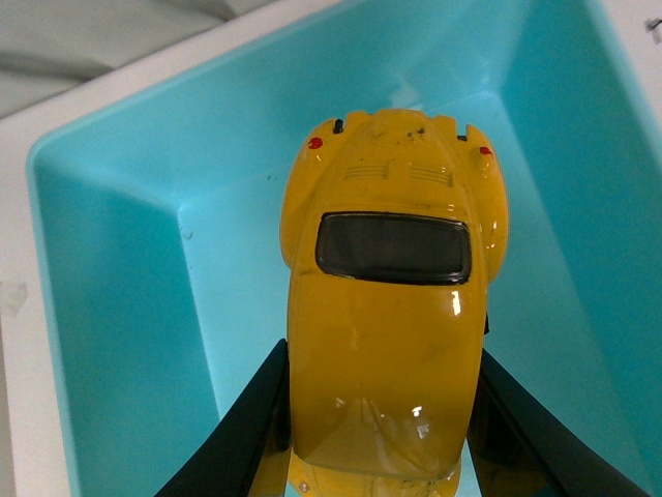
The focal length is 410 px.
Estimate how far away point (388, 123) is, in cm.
8.2
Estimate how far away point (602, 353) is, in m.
0.21
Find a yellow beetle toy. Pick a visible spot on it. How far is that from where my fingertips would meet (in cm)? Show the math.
Where the fingertips would meet: at (366, 341), depth ~ 10.2 cm
Yellow beetle toy: at (388, 312), depth ~ 7.1 cm
Forward = object depth - fingertip depth = 7.1 - 10.2 = -3.1 cm
Right of the fingertips ~ 0.1 cm
Down from the fingertips ~ -1.1 cm
Total distance = sqrt(forward**2 + right**2 + down**2) = sqrt((-3.1)**2 + 0.1**2 + (-1.1)**2) = 3.3 cm
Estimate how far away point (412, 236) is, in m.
0.07
